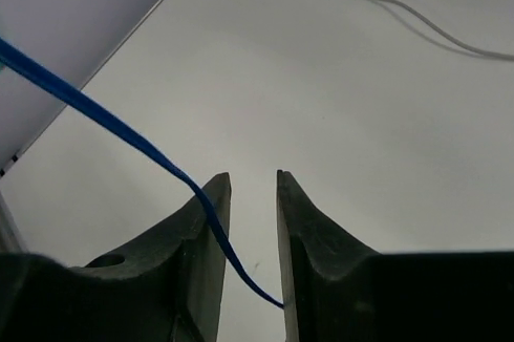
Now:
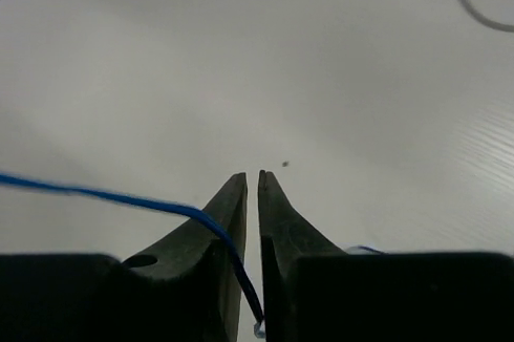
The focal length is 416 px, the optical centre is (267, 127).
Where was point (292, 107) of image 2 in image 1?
[364, 191]
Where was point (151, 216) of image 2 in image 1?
hidden
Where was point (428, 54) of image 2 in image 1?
[506, 161]
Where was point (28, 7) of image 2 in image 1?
[137, 67]
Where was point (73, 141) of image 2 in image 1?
[152, 188]
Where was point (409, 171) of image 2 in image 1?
hidden
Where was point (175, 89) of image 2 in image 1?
[255, 157]
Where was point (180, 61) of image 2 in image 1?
[264, 133]
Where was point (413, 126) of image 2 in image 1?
[486, 229]
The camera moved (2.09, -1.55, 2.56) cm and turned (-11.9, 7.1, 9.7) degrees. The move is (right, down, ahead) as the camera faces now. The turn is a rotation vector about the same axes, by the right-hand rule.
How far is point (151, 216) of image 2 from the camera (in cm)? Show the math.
In image 1: hidden, so can't triangulate
Estimated depth ~ 38.8 cm
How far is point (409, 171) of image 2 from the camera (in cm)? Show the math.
In image 1: hidden, so can't triangulate
Estimated depth ~ 31.0 cm
